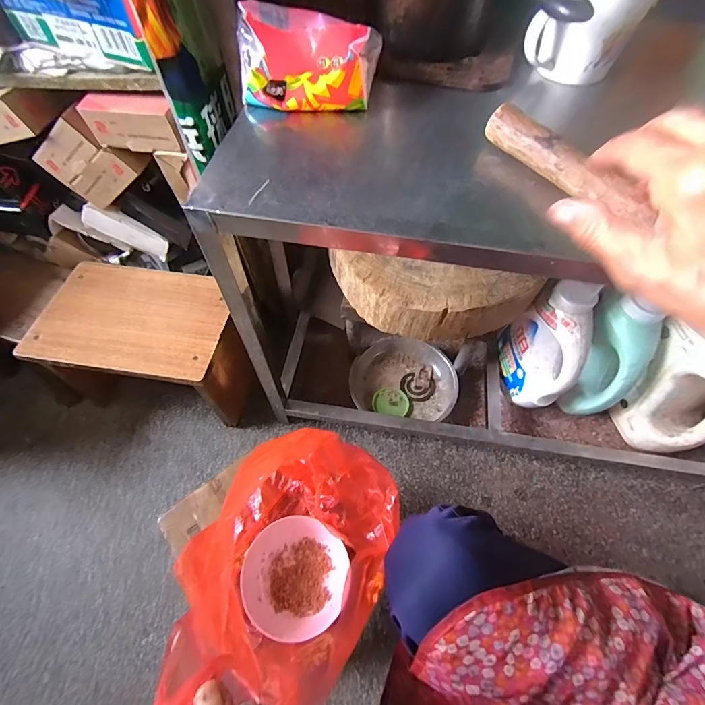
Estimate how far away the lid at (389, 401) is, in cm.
75.0
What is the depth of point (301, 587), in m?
0.396
